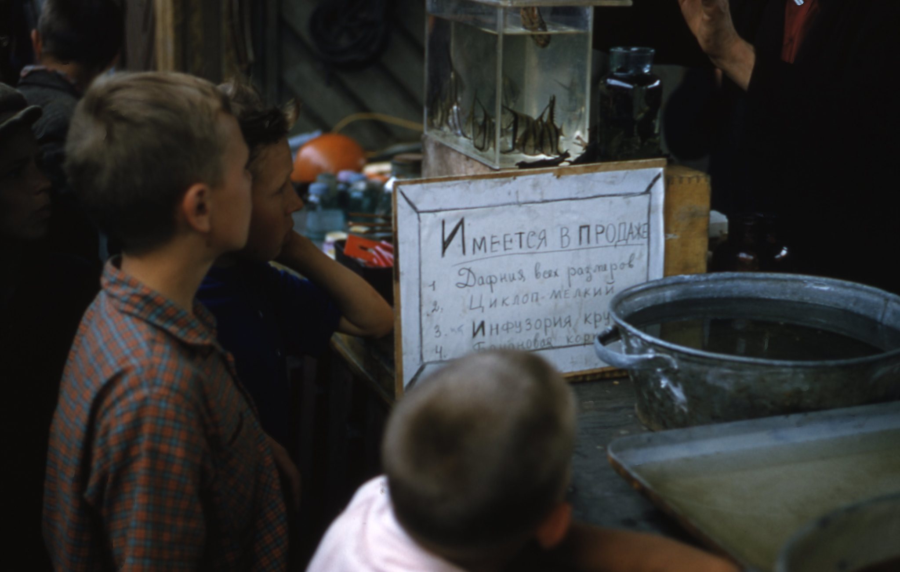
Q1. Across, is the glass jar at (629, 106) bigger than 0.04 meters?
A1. Yes

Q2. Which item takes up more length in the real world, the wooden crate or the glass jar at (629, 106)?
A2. wooden crate

